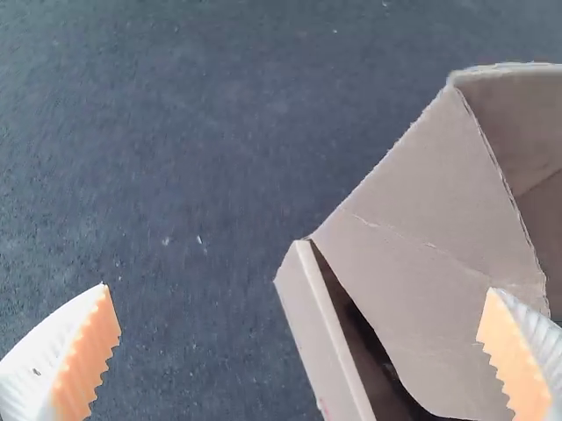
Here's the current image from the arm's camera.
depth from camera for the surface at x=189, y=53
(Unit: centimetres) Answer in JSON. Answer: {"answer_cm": 31.5}
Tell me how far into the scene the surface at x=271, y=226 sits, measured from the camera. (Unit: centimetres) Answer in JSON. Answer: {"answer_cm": 28.6}
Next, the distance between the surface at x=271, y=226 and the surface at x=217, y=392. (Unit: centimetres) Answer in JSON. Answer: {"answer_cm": 10.3}
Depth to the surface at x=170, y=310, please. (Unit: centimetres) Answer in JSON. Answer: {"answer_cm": 26.1}
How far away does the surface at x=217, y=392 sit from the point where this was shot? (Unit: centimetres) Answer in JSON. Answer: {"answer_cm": 25.1}
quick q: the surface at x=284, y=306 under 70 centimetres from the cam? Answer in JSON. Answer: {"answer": true}
